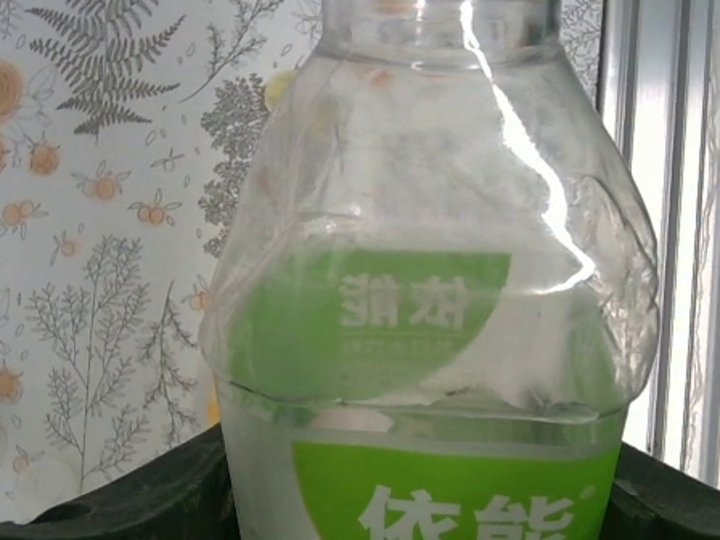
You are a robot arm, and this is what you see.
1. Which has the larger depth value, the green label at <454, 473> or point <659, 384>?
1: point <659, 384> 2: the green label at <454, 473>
1: point <659, 384>
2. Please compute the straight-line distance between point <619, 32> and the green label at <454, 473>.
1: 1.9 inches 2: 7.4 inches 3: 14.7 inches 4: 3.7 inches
3: 14.7 inches
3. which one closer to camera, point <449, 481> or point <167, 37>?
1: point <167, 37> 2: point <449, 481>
2: point <449, 481>
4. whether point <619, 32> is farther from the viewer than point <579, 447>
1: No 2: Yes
2: Yes
